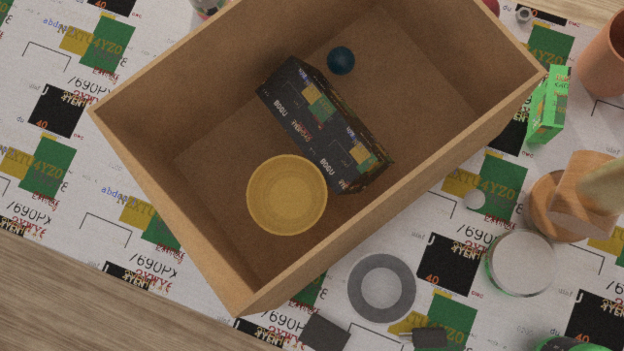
<question>What's the distance from my viewpoint to the box @ (548, 105)?</question>
<answer>66.0 centimeters.</answer>
<question>From the camera, how far is the cup @ (381, 288)?</question>
<answer>71.1 centimeters.</answer>
<question>Estimate the real-world distance between the cup @ (381, 288) and the surface at (322, 39).</question>
<answer>35.1 centimeters.</answer>
<question>Estimate the real-world distance between the ball @ (475, 199) and the box @ (548, 105).</question>
<answer>14.5 centimeters.</answer>
